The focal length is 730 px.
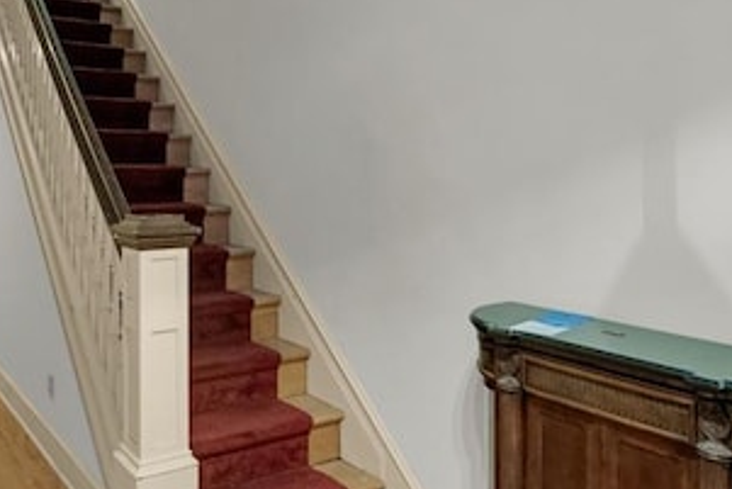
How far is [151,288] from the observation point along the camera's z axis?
2148 mm

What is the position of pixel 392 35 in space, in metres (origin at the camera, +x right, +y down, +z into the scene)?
(0.09, -0.77, 2.66)

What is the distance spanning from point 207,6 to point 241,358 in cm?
195

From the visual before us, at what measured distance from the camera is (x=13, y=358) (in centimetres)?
400

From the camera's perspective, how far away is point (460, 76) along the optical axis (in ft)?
7.97

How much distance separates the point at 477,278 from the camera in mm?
2456

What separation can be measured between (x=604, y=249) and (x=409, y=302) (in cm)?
80

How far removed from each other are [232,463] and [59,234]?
46.9 inches

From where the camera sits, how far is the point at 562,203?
7.20 feet

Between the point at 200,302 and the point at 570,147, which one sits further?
the point at 200,302

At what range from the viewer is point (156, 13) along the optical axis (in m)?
4.31

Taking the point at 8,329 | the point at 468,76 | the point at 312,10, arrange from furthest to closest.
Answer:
the point at 8,329, the point at 312,10, the point at 468,76

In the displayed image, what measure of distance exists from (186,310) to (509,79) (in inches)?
48.6

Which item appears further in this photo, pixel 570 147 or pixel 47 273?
pixel 47 273

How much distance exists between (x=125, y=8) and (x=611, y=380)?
4.12m

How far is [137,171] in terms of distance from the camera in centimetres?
356

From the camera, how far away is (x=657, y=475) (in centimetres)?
169

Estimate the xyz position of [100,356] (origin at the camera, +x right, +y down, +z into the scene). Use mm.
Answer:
(-959, 399, 2568)

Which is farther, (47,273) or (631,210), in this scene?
(47,273)

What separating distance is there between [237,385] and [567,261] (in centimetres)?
144

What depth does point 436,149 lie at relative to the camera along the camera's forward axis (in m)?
2.54

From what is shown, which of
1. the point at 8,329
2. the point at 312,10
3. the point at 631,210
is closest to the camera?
the point at 631,210

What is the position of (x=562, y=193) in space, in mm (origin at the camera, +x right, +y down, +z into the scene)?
(565, -156, 2193)
